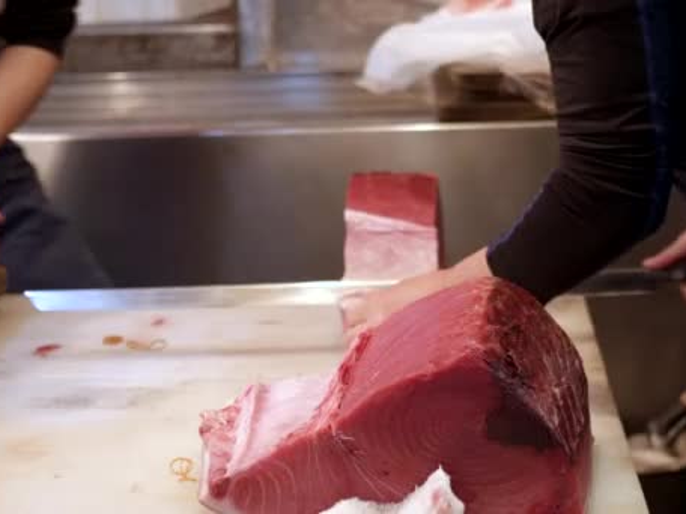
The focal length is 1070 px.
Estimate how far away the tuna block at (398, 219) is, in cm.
162.4
